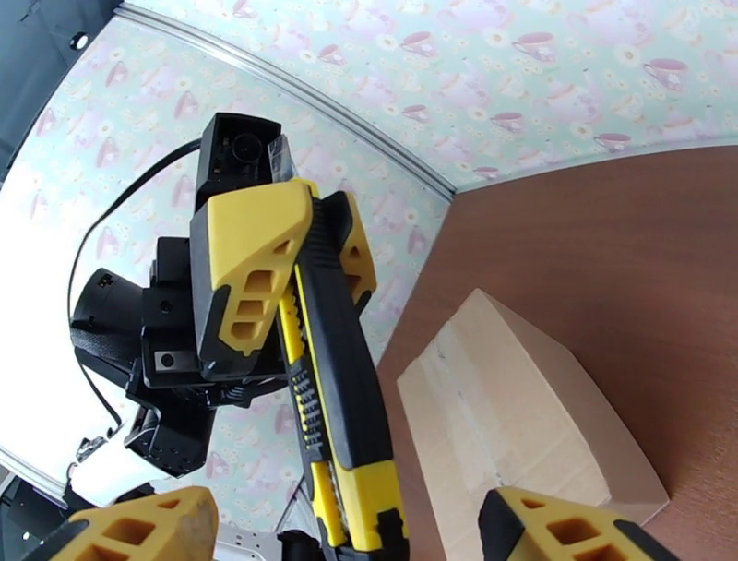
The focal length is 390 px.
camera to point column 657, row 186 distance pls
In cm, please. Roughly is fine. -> 36 cm
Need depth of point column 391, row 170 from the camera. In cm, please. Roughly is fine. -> 84 cm
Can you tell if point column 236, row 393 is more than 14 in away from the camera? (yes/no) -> no
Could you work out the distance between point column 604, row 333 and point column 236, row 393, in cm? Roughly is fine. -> 38 cm
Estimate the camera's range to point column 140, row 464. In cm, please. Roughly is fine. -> 27 cm
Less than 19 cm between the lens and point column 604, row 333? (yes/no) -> no
